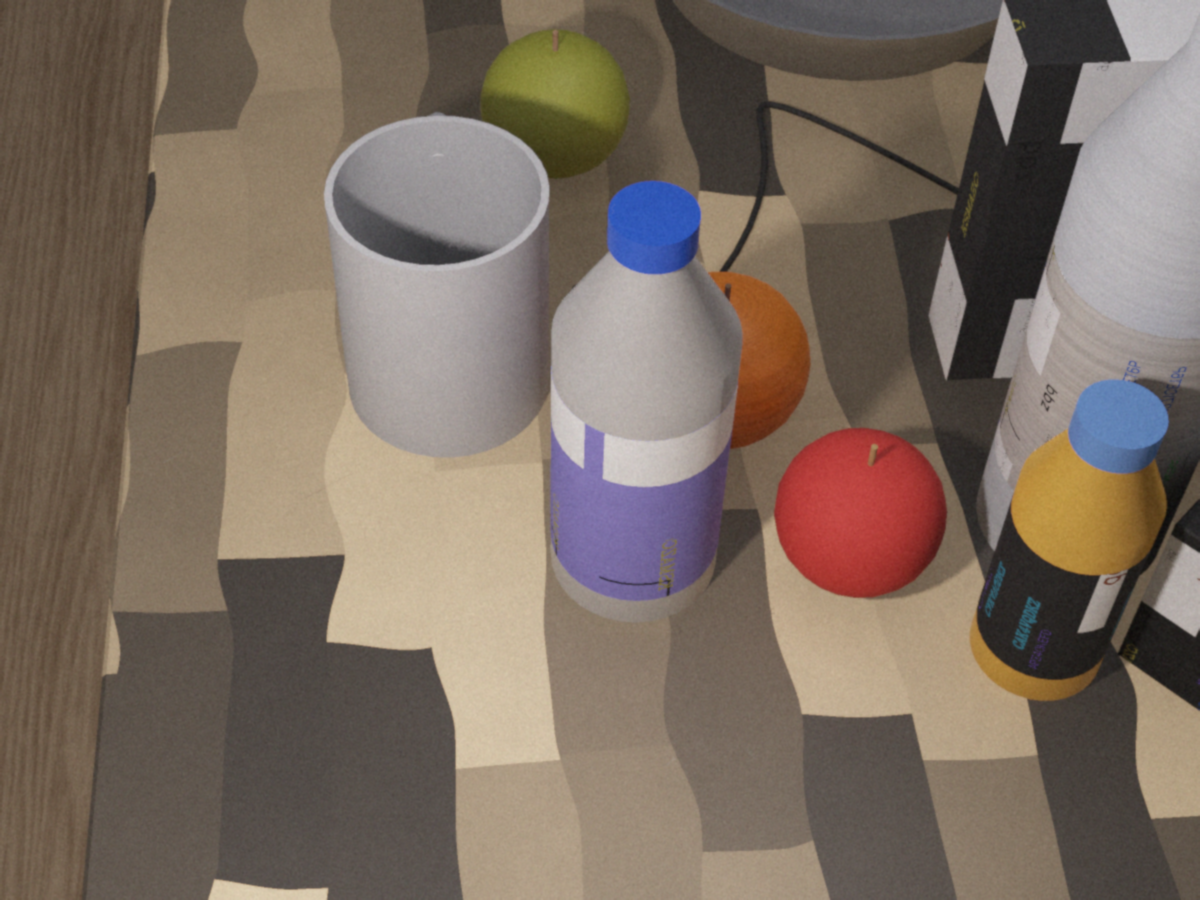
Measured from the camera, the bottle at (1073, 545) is 62.8 cm away.
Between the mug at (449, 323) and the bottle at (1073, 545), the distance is 24.6 cm.
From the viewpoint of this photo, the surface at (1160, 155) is 58.2 cm away.
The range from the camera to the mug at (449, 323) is 70.6 cm.
